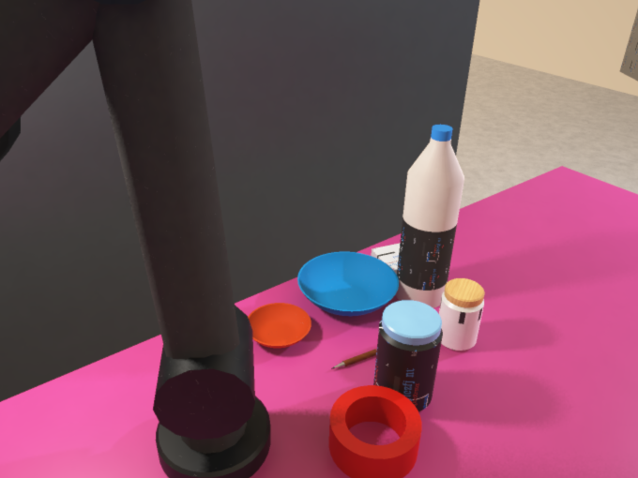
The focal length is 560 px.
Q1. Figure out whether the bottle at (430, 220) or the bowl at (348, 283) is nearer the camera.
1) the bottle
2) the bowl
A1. 1

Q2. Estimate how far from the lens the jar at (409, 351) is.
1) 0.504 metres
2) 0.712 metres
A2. 2

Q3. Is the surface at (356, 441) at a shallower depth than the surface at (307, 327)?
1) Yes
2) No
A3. 1

